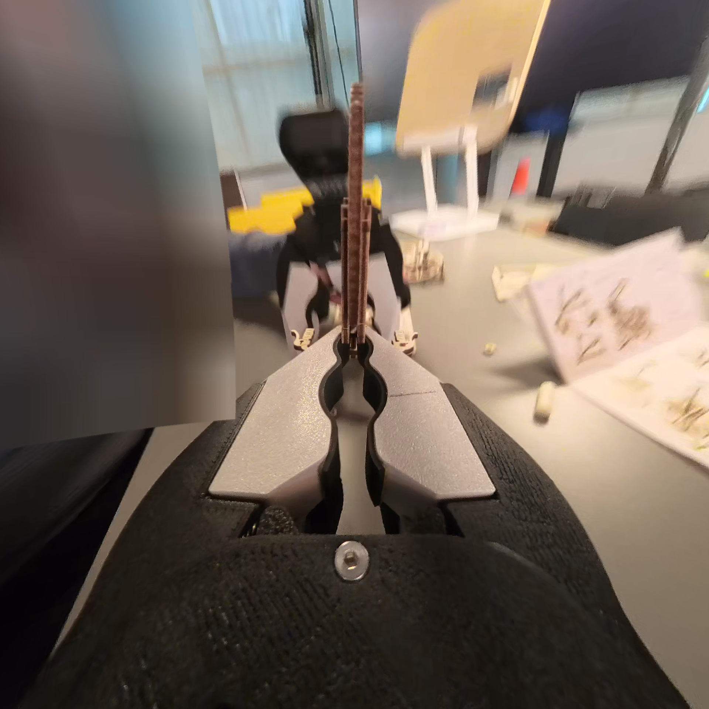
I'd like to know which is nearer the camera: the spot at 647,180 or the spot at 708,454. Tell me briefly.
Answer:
the spot at 708,454
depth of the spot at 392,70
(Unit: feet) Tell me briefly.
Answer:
About 4.1 feet from the camera.
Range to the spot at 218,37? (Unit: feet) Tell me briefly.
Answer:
Depth: 7.0 feet.
